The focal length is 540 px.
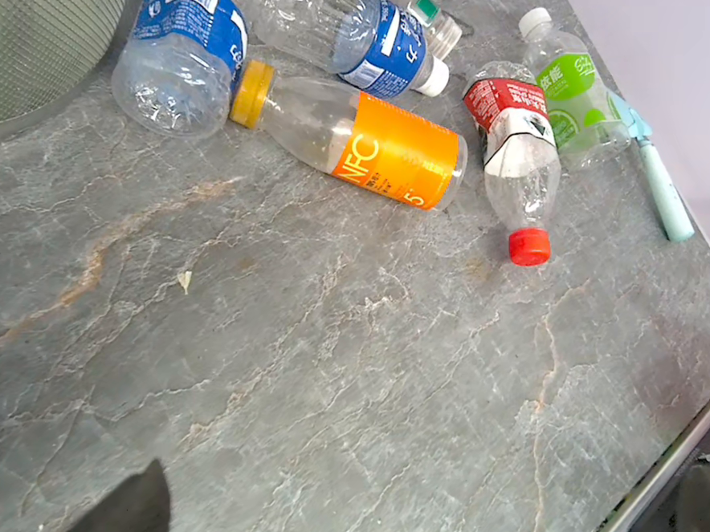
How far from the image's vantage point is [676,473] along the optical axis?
0.444m

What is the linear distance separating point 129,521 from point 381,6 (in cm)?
36.3

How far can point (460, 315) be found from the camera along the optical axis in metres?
0.402

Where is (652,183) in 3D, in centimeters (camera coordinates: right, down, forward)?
(32.6, -8.4, 55.7)

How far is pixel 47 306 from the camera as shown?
292 millimetres

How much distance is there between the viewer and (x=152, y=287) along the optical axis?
0.316m

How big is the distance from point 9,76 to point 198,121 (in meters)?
0.095

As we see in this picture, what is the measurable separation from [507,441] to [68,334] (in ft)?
0.906

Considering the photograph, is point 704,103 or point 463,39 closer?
point 463,39

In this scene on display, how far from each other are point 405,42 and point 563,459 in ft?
1.012

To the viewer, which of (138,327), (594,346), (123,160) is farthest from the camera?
(594,346)

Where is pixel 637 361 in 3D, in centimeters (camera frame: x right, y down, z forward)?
(25.1, 7.8, 46.9)

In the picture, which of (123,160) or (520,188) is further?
(520,188)

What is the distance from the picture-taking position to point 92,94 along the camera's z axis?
0.336 m

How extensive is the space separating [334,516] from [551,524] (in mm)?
159

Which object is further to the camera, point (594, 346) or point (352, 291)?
point (594, 346)

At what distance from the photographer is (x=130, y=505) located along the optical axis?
0.308ft

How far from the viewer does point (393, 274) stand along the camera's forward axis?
0.387m

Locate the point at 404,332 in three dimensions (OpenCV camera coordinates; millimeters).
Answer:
(36, 41, 376)

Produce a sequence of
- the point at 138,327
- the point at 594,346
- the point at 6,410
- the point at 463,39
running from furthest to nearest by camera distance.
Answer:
the point at 463,39 → the point at 594,346 → the point at 138,327 → the point at 6,410

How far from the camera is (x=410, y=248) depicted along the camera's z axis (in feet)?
1.318

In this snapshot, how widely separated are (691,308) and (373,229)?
1.210 feet

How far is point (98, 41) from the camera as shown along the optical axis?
11.70 inches
